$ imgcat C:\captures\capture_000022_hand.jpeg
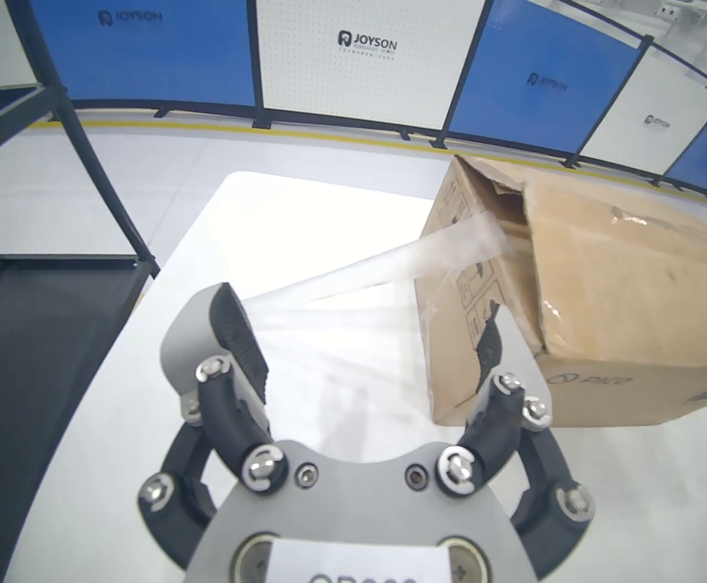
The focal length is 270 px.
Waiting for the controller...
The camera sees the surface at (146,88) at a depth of 1.75 meters.
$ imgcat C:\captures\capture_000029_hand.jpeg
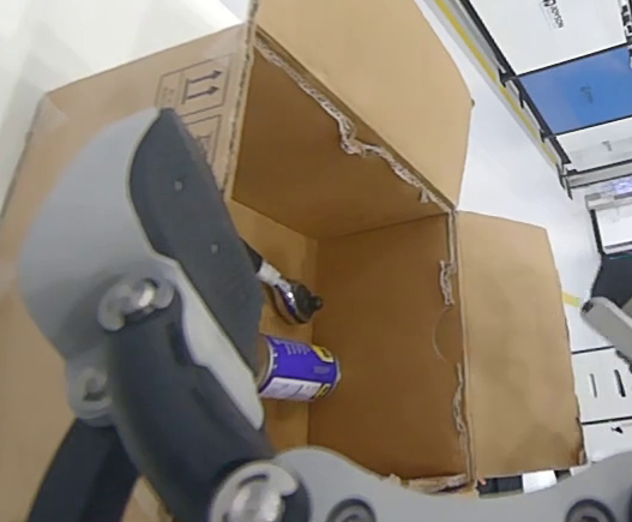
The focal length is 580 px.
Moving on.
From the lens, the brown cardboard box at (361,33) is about 0.39 meters away.
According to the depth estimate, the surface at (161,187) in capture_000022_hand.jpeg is 1.39 meters from the camera.
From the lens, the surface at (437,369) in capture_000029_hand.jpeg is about 0.51 meters away.
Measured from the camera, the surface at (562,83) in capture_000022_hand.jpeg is 1.97 meters away.
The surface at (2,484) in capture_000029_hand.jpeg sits 0.30 meters from the camera.
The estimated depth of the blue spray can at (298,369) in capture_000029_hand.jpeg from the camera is 0.49 meters.
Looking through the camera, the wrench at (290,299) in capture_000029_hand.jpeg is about 0.54 meters away.
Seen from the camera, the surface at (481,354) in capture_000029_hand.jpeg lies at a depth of 0.52 meters.
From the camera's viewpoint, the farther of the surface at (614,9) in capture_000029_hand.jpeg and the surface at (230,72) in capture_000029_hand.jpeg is the surface at (614,9) in capture_000029_hand.jpeg.
